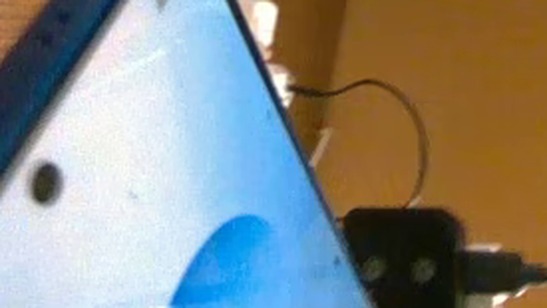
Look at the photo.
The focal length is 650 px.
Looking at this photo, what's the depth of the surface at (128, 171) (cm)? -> 6.8 cm
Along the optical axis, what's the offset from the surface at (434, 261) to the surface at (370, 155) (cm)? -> 74.5 cm
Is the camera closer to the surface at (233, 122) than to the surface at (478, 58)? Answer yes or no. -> yes
